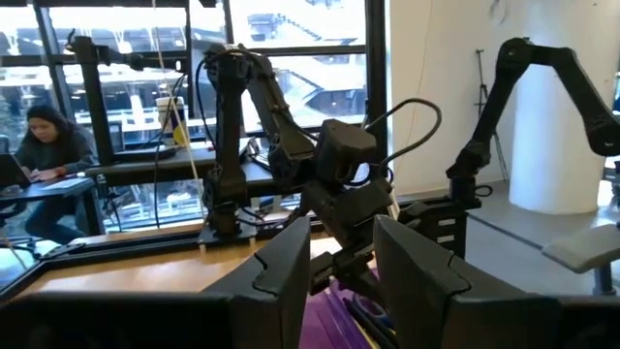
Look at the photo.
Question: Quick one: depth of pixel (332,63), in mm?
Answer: 3329 mm.

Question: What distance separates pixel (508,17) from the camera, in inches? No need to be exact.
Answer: 109 in.

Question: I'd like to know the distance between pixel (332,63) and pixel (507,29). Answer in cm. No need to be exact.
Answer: 163 cm.

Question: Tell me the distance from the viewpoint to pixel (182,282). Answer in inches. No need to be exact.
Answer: 22 in.

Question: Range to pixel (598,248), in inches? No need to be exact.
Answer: 28 in.

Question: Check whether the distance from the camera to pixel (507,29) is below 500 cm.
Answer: Yes.

